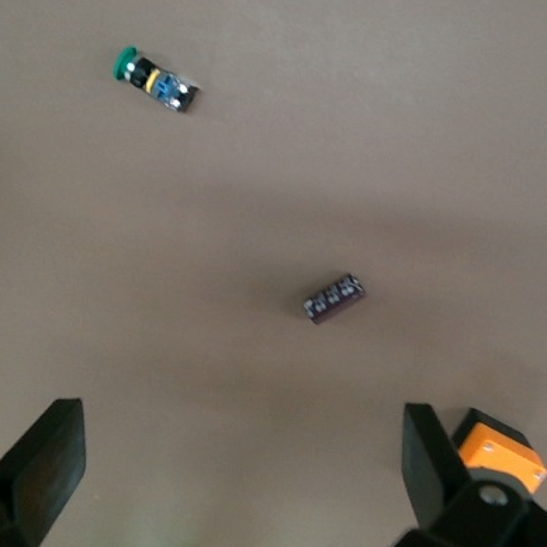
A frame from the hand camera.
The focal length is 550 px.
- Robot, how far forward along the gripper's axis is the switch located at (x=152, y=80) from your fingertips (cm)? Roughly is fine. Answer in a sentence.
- The gripper's remaining advance to be level with the switch located at (x=152, y=80) is 39 cm.
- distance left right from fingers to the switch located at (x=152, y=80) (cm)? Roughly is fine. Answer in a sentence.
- The TCP must translate sideways to align with the switch located at (x=152, y=80), by 12 cm left.
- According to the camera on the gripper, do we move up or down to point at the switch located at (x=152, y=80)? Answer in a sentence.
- As shown by the wrist cam, the gripper reaches the switch located at (x=152, y=80) in aim by moving up.
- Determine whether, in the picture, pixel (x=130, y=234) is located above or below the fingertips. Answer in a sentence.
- In the picture, pixel (x=130, y=234) is above the fingertips.
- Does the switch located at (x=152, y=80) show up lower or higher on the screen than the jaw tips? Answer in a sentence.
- The switch located at (x=152, y=80) is higher in the 2D image.
